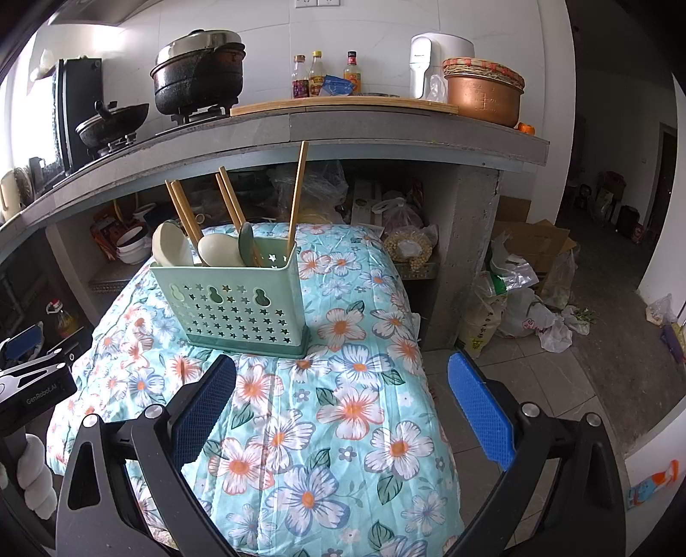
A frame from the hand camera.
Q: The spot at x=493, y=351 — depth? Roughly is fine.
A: 35 inches
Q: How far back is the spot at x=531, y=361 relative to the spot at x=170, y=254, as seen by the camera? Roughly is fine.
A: 21 inches
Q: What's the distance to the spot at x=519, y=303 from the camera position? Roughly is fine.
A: 34 inches
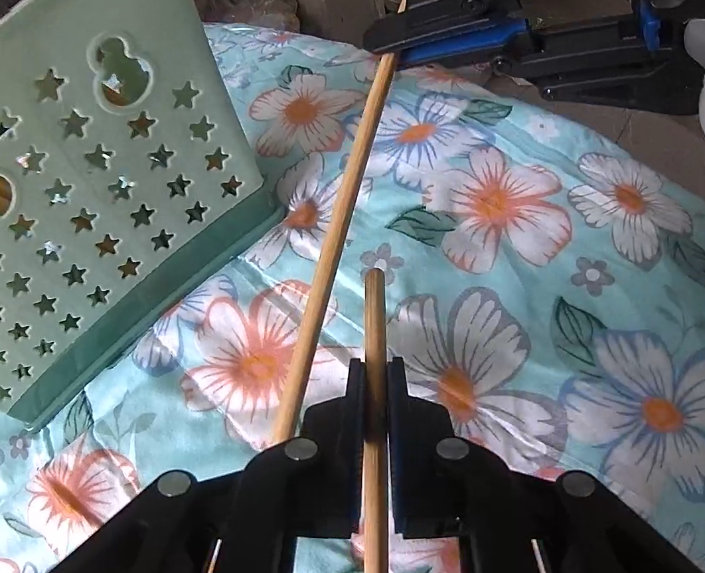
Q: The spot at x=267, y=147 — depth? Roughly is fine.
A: 10 inches
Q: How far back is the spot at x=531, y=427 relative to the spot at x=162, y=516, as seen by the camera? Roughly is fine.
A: 3 inches
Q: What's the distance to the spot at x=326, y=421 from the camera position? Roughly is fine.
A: 4 inches
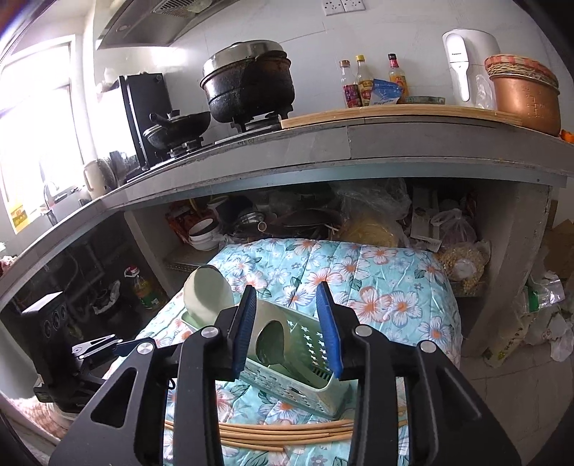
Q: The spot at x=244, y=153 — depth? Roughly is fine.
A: 16 inches
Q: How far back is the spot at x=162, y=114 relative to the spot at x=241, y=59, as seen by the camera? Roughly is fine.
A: 23 inches
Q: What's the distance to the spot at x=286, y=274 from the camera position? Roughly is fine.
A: 17 inches
